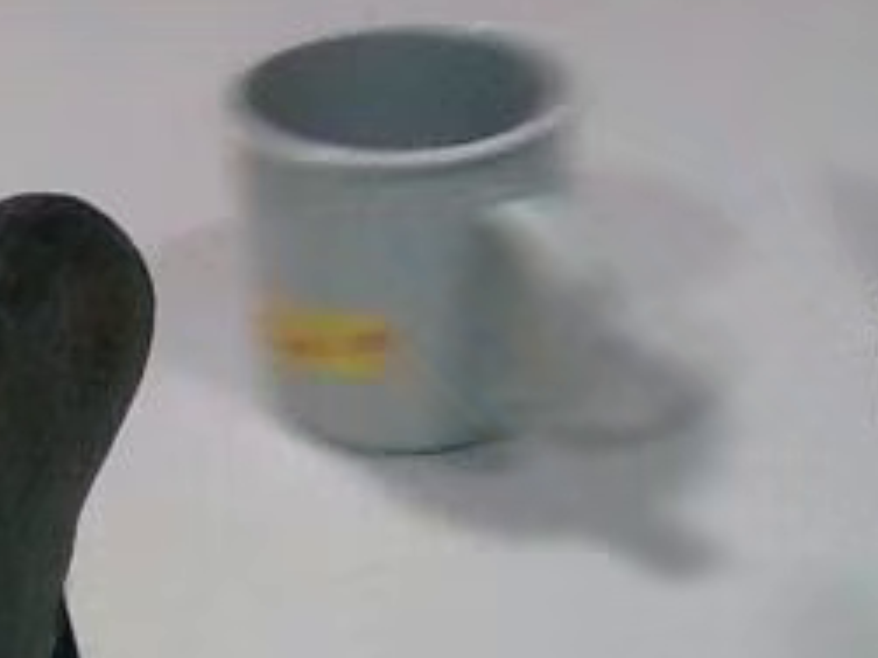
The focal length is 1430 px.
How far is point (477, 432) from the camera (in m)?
0.335
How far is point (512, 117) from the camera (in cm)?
35.5
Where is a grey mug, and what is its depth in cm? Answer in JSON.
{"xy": [390, 239], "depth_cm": 31.1}
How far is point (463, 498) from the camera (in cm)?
32.0
